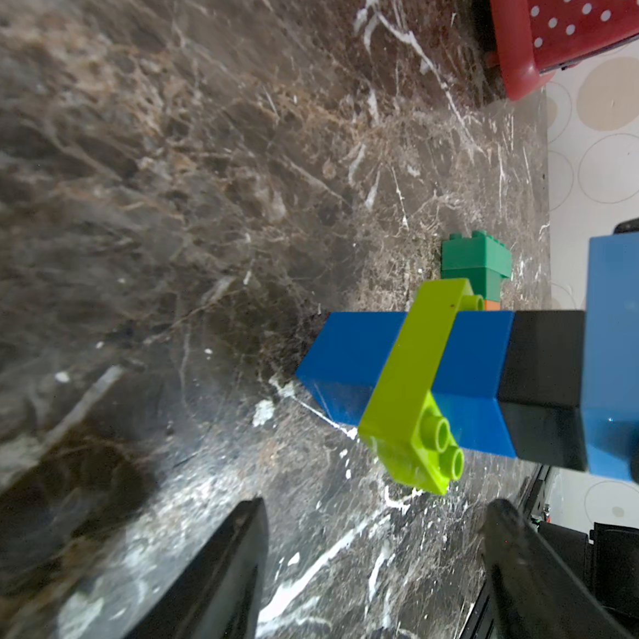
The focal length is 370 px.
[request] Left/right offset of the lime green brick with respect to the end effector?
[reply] right by 0.013 m
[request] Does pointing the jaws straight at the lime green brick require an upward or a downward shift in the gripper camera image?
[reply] up
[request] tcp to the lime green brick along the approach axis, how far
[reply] about 0.031 m
